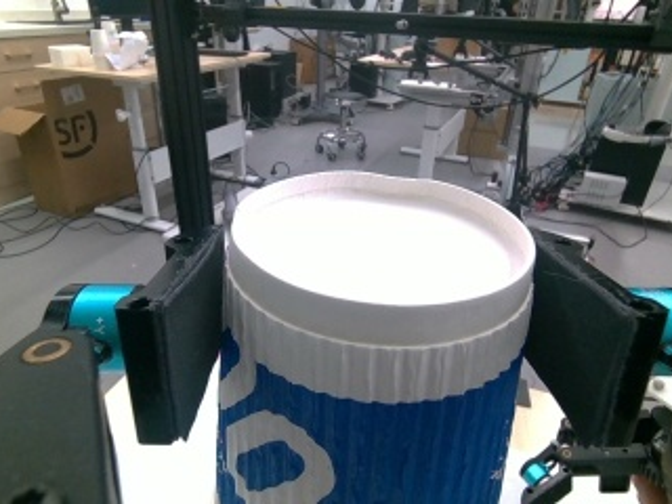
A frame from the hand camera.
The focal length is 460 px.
Question: Estimate depth: the top cup at [374, 347].
(a) 0.21 metres (b) 0.12 metres (c) 0.07 metres
Answer: c

Question: What's the depth of the spot at [108, 248] in this frame?
(a) 2.00 metres (b) 1.12 metres
Answer: a

Question: How far from the camera would you say the spot at [299, 85] is?
(a) 6.50 metres (b) 4.22 metres
Answer: b

Question: Q: distance between the spot at [269, 152] and the top cup at [374, 347]?
(a) 3.35 metres (b) 1.89 metres (c) 5.92 metres (d) 1.07 metres
Answer: a

Question: Does the spot at [72, 246] appear deeper in the image than the spot at [269, 152]?
(a) No (b) Yes
Answer: a

Question: Say the depth of the spot at [1, 89].
(a) 0.68 metres (b) 2.20 metres (c) 1.23 metres (d) 3.96 metres
Answer: b

Question: Of the spot at [227, 78] and the spot at [72, 257], which is a longer way from the camera?
(a) the spot at [72, 257] (b) the spot at [227, 78]
Answer: b

